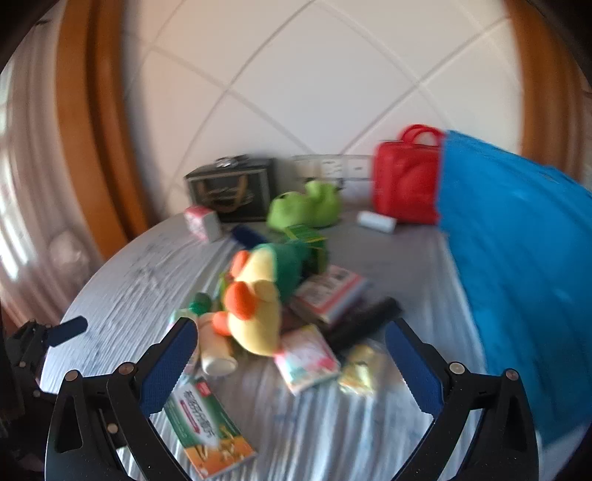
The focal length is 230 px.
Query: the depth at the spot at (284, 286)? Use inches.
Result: 13.3 inches
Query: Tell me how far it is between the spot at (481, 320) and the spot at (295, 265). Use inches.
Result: 13.2 inches
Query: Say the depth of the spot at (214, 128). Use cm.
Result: 65.2 centimetres
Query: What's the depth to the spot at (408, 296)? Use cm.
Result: 40.4 centimetres
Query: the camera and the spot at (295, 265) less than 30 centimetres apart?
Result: no
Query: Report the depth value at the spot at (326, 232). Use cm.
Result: 62.1 centimetres
